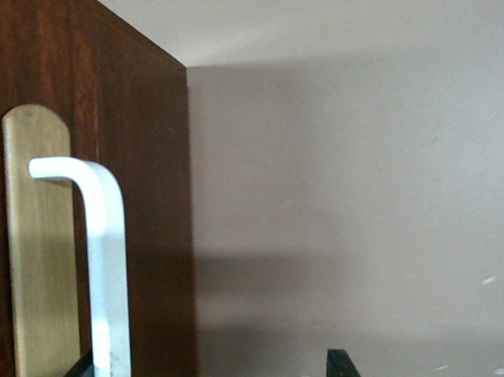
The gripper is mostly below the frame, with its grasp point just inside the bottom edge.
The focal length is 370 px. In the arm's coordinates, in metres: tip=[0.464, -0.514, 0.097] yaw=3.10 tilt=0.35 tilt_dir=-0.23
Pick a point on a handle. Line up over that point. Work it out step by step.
Handle: pixel (108, 302)
Going straight down, the gripper lands at: (277, 311)
Offset right in the picture ≈ -0.018 m
Offset up in the picture ≈ 0.040 m
Picture right, in the arm's axes = (cos(yaw), sin(yaw)) = (cos(3.10), sin(3.10)) = (-0.999, 0.042)
Picture up, in the arm's axes = (-sin(yaw), cos(yaw)) = (-0.042, -0.999)
Move = offset right × picture right + offset up × picture up = -0.018 × (-0.999, 0.042) + 0.040 × (-0.042, -0.999) = (0.016, -0.041) m
Target = tip + move = (0.464, -0.514) + (0.016, -0.041) = (0.480, -0.555) m
Distance to move = √(0.016² + (-0.041)²) = 0.044 m
Lined up already (within 0.02 m)? 0.044 ≥ 0.02, so no
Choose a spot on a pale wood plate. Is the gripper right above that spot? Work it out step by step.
Pale wood plate: pixel (36, 245)
Going straight down, the gripper lands at: (277, 311)
Offset right in the picture ≈ -0.051 m
Offset up in the picture ≈ 0.059 m
Picture right, in the arm's axes = (cos(yaw), sin(yaw)) = (cos(3.10), sin(3.10)) = (-0.999, 0.042)
Picture up, in the arm's axes = (-sin(yaw), cos(yaw)) = (-0.042, -0.999)
Move = offset right × picture right + offset up × picture up = -0.051 × (-0.999, 0.042) + 0.059 × (-0.042, -0.999) = (0.048, -0.061) m
Target = tip + move = (0.464, -0.514) + (0.048, -0.061) = (0.512, -0.575) m
Distance to move = √(0.048² + (-0.061)²) = 0.078 m
Lined up (within 0.02 m)? 0.078 ≥ 0.02, so no
